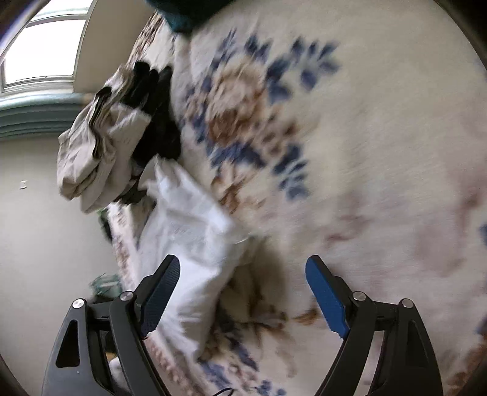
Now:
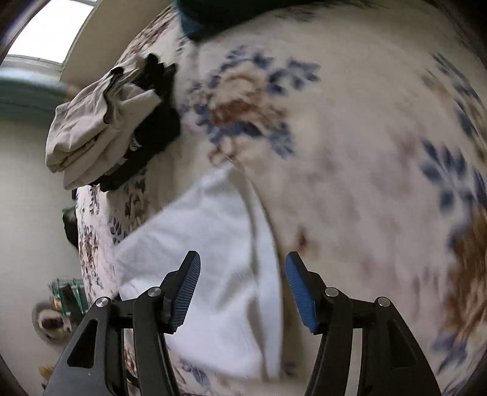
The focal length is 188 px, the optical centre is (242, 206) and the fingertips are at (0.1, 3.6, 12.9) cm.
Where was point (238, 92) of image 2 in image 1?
[233, 98]
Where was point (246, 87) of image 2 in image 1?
[241, 90]
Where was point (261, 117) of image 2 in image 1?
[262, 135]
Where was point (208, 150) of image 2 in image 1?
[209, 177]
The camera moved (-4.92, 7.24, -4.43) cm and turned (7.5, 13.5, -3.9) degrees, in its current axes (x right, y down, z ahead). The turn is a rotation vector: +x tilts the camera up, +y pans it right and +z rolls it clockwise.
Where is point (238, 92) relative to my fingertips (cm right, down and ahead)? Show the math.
Same point in image 1: (233, 98)
Lens distortion: noticeable, but triangulation still works here
Corrected for the turn = (233, 98) rotated by (-7.5, -13.5, 3.9) degrees = (196, 124)
Shift in x = 196 - 238 = -42 px
Pixels from centre = 196 - 242 = -46 px
Depth = (focal length × move right - pixels from centre × move ahead) / shift = (188 × (-4.92) - (-46) × (-4.43)) / (-42) = (-924.96 - 203.78) / (-42) = -1128.74 / (-42) = 26.9 cm
Right of the camera ≈ -0.7 cm
Down from the camera ≈ -18.8 cm
Offset = (right, down, depth) - fingertips = (-0.7, -18.8, 26.9) - (0.1, 3.6, 12.9) = (-0.8, -22.4, 14.0) cm
Is that point where the fingertips would close? no
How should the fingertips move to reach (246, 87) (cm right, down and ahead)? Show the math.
Same point in image 1: (241, 90)
Lens distortion: noticeable, but triangulation still works here
Corrected for the turn = (241, 90) rotated by (-7.5, -13.5, 3.9) degrees = (204, 118)
Shift in x = 204 - 246 = -42 px
Pixels from centre = 204 - 242 = -38 px
Depth = (focal length × move right - pixels from centre × move ahead) / shift = (188 × (-4.92) - (-38) × (-4.43)) / (-42) = (-924.96 - 168.34) / (-42) = -1093.3 / (-42) = 26.0 cm
Right of the camera ≈ 0.6 cm
Down from the camera ≈ -19.3 cm
Offset = (right, down, depth) - fingertips = (0.6, -19.3, 26.0) - (0.1, 3.6, 12.9) = (0.5, -22.9, 13.1) cm
Is that point where the fingertips would close? no
